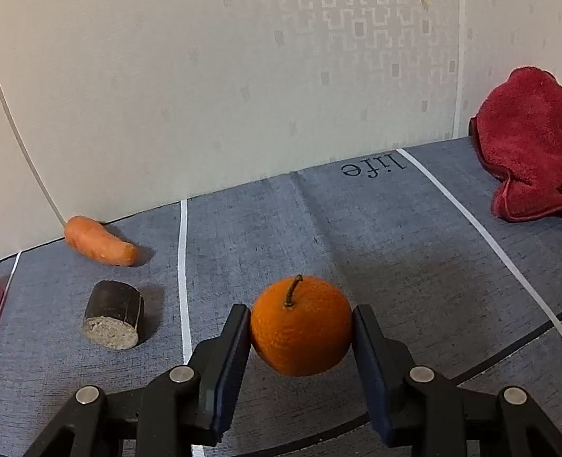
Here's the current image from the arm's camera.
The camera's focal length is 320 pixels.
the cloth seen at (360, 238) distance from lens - 201 millimetres
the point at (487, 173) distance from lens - 230 millimetres
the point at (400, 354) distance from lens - 87 millimetres
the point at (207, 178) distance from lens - 265 millimetres
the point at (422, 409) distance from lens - 65 millimetres
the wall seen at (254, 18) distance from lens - 192 millimetres
